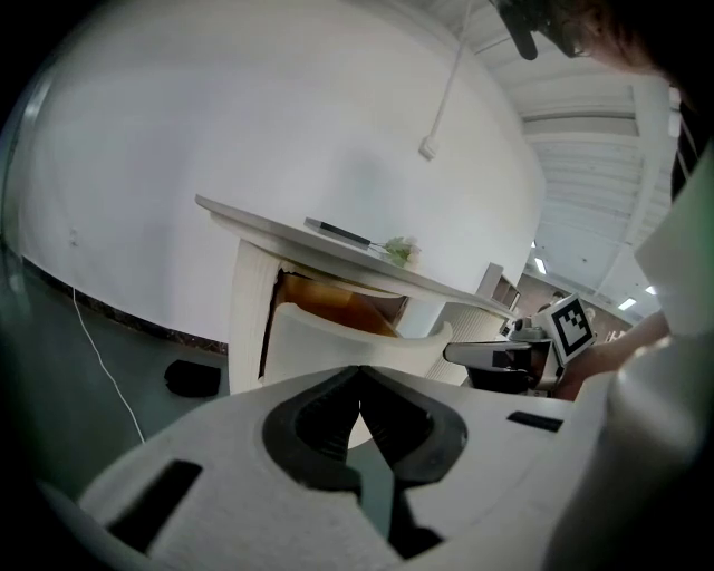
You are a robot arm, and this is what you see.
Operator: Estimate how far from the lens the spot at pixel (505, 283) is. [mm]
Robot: Estimated at 1282 millimeters.
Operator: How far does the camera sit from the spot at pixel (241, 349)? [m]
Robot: Its depth is about 0.245 meters.
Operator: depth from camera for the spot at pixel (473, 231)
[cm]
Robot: Looks like 101.1 centimeters.
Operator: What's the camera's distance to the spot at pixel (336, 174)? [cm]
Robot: I'd estimate 61.9 centimeters.
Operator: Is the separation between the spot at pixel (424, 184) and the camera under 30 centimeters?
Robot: no
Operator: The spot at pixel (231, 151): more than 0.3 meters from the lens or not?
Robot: yes
